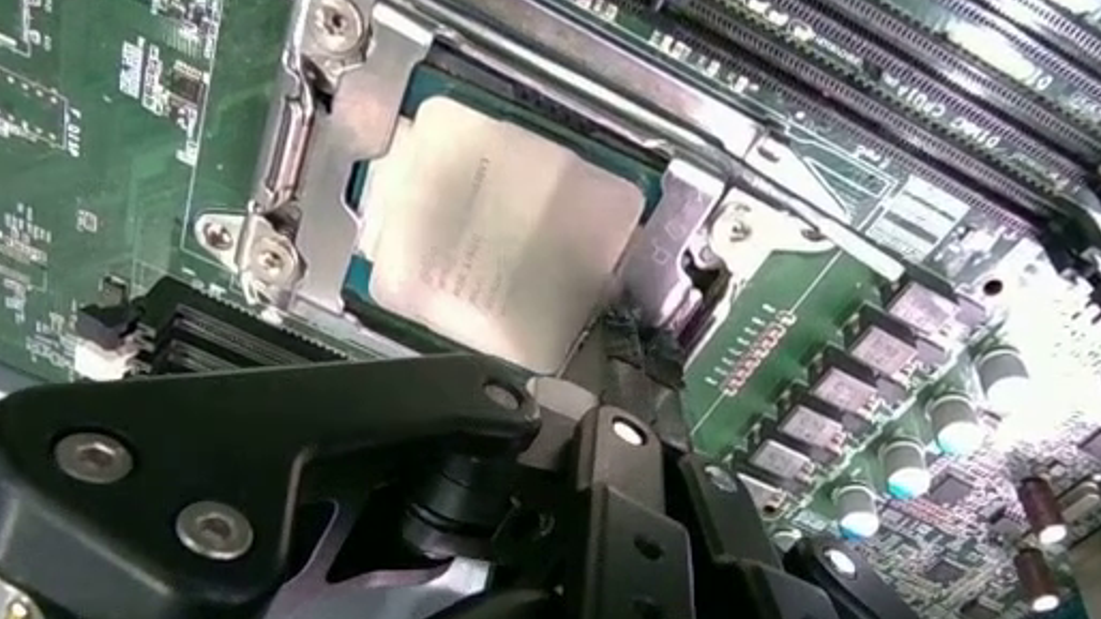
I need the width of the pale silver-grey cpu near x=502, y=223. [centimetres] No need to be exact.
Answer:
I'd put it at 4cm.
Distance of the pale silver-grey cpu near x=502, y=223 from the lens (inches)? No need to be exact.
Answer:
I'd say 6in.
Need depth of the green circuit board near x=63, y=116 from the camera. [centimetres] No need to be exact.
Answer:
Depth: 15cm.
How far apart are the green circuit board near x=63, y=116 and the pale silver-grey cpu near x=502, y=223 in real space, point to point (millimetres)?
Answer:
I'd say 82mm.
